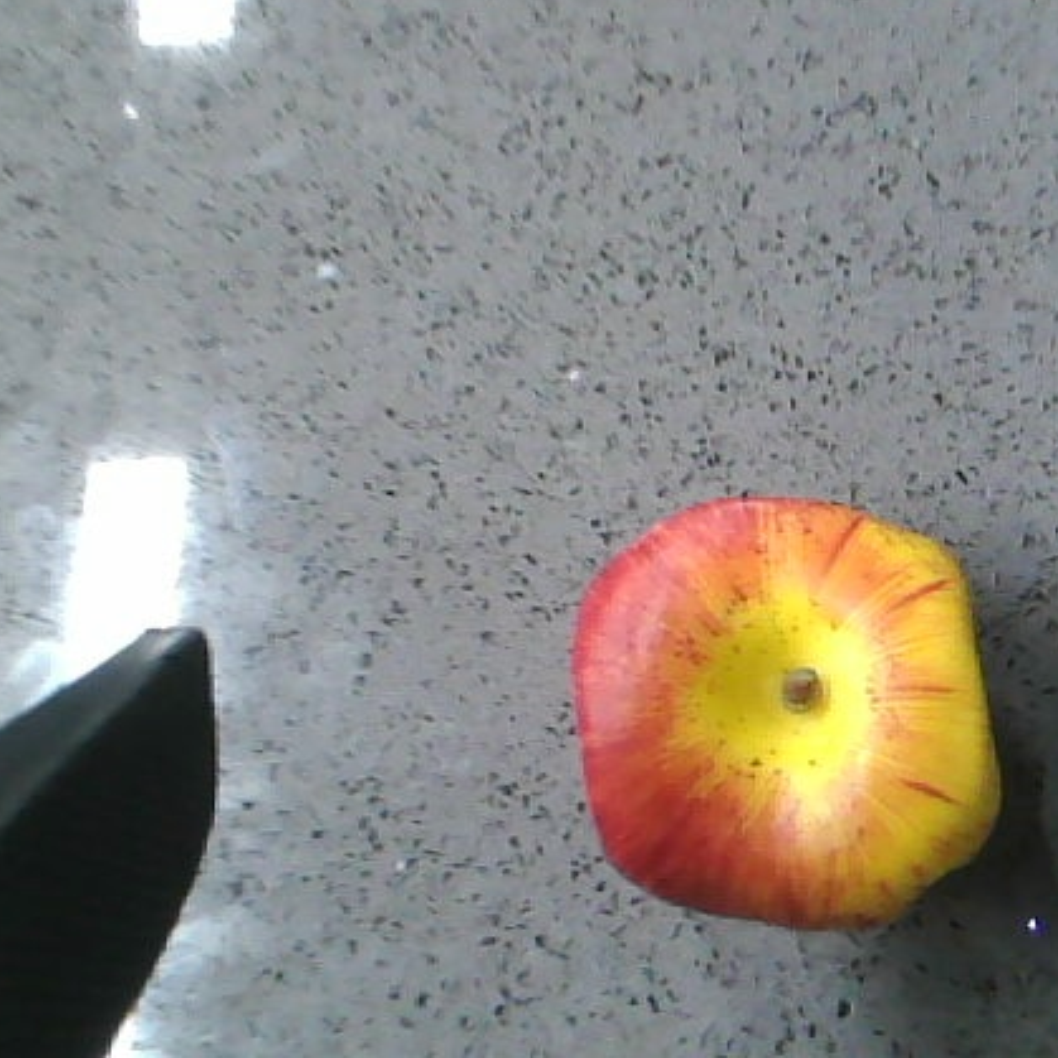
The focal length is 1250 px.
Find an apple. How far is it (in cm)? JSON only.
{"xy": [789, 741], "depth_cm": 18.1}
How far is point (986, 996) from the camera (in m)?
0.22
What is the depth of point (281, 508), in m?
0.27
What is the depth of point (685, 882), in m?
0.18
